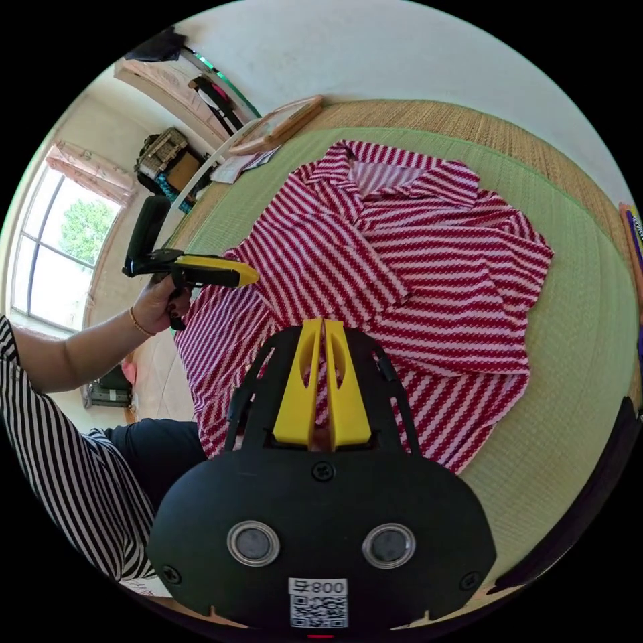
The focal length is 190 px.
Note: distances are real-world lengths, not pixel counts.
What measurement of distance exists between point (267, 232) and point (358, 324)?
8.24 inches

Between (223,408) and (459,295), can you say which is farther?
(223,408)

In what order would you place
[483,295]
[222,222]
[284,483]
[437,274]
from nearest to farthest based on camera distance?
[284,483] → [483,295] → [437,274] → [222,222]

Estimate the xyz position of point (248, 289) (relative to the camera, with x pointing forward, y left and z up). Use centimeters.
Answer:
(26.1, 11.2, 5.6)

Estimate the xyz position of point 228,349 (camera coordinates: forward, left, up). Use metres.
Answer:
(0.242, 0.133, -0.032)

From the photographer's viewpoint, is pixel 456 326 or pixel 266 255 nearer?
pixel 456 326

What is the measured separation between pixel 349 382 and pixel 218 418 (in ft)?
0.71

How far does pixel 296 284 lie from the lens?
21.6cm

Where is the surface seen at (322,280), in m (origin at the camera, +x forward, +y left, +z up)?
(0.203, 0.001, 0.051)

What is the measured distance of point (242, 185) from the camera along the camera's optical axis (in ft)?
1.27

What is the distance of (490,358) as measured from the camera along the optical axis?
11.6 centimetres

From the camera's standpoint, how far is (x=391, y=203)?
7.67 inches

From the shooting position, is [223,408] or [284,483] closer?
[284,483]

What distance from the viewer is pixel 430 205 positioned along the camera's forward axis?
0.17 metres

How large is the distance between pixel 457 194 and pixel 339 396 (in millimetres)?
261

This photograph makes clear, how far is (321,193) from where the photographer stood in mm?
243

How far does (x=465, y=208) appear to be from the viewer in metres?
0.15

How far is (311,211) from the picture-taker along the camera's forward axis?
235mm

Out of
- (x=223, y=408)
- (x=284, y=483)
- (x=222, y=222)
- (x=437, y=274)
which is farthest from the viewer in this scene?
(x=222, y=222)

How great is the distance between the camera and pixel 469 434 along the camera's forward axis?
0.11 metres

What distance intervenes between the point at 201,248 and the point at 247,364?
0.36 metres

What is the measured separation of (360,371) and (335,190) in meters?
0.27

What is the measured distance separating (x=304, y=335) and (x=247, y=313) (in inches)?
7.00
